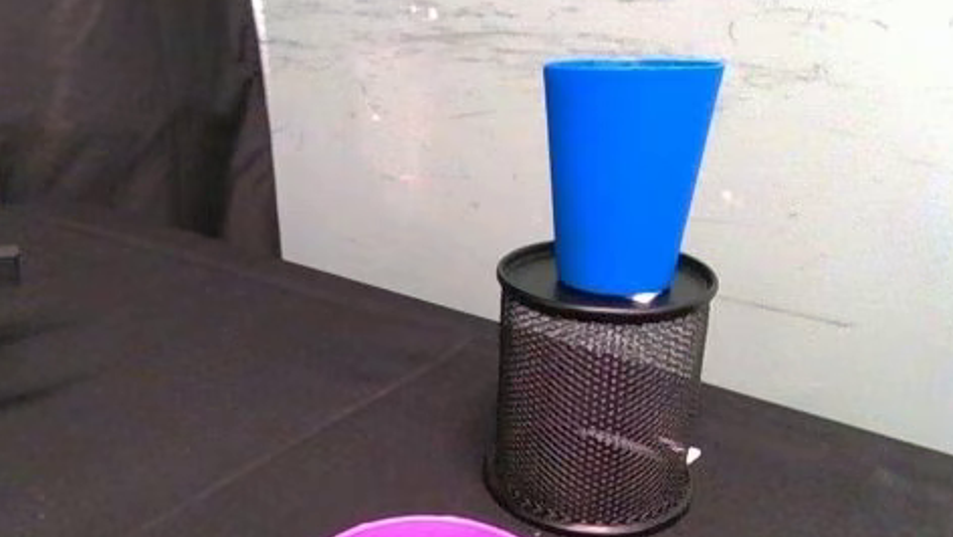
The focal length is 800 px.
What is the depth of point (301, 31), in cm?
97.0
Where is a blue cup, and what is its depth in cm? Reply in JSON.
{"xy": [624, 120], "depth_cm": 26.6}
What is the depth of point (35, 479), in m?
0.364
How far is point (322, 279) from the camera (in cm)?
60.8
